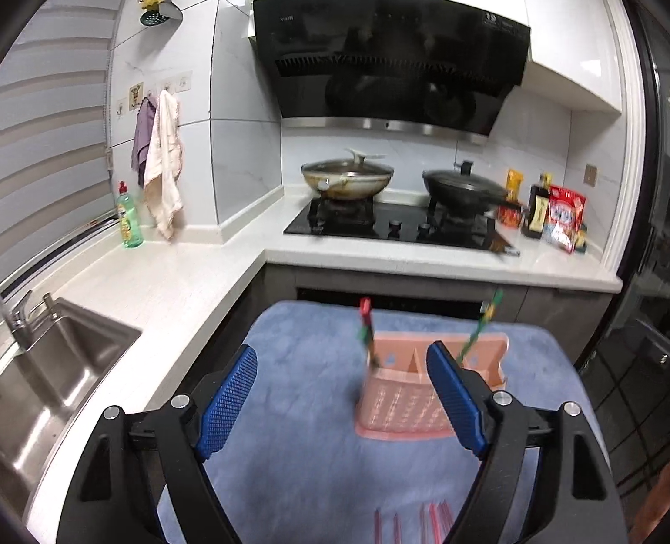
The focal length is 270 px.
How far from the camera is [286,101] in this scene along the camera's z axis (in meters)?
0.910

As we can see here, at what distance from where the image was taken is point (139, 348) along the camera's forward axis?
1.164 feet

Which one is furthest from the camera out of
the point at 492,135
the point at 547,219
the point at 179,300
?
the point at 492,135

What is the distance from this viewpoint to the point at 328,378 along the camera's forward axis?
0.413 meters

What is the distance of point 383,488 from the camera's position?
9.77 inches

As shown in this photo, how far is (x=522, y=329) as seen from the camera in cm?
50.8

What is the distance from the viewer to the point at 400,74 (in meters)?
0.746

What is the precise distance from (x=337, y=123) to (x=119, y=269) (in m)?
0.964

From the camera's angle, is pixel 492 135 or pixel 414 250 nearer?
pixel 414 250

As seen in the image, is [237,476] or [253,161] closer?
[237,476]

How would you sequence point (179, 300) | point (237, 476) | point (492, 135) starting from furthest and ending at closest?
1. point (492, 135)
2. point (179, 300)
3. point (237, 476)

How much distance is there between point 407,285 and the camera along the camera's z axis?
711mm

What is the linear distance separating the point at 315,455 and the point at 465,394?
0.995ft

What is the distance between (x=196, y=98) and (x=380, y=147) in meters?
0.786

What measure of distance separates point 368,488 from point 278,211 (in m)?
0.944

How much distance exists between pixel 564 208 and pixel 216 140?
1260mm

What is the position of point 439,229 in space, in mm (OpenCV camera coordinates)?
(356, -146, 858)

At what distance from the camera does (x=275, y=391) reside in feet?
1.254

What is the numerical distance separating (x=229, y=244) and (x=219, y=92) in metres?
0.441

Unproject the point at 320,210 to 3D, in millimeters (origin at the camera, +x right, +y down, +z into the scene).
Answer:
(-49, -215, 917)

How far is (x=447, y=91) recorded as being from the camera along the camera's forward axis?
771 mm

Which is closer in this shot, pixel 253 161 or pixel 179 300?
pixel 179 300

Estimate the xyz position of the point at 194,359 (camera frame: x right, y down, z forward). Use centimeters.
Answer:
(-24.2, 15.0, 39.7)
